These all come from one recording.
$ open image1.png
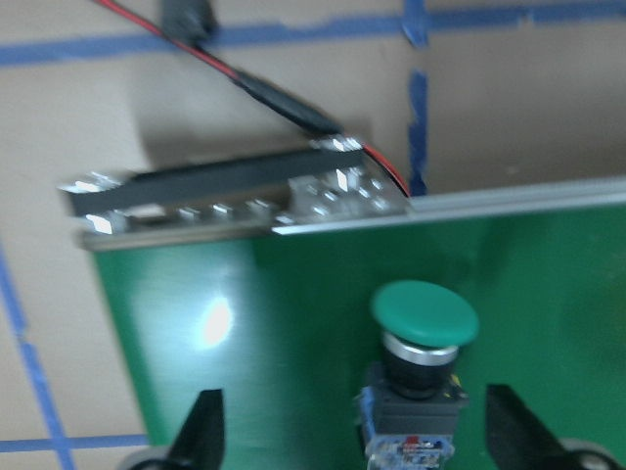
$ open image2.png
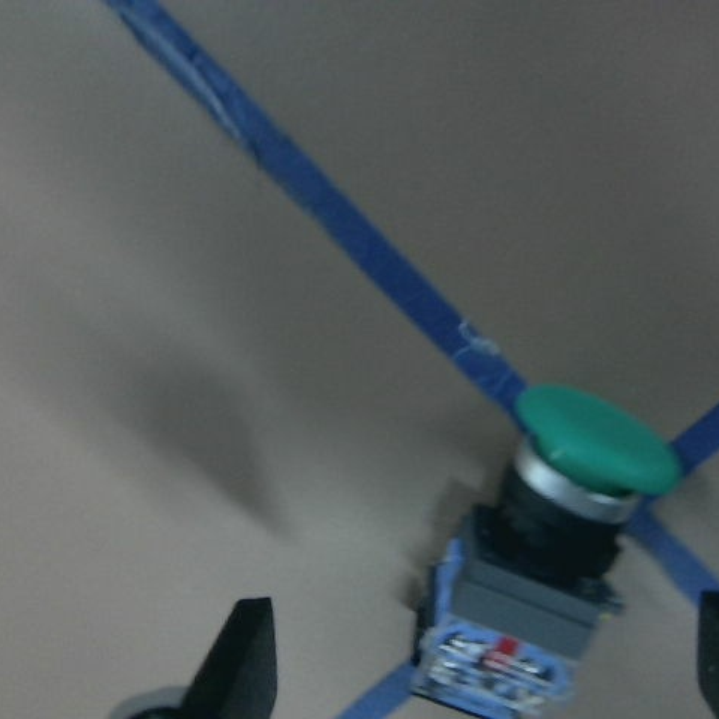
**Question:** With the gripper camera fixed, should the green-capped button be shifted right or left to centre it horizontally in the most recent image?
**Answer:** left

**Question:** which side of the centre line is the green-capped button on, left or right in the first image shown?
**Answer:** right

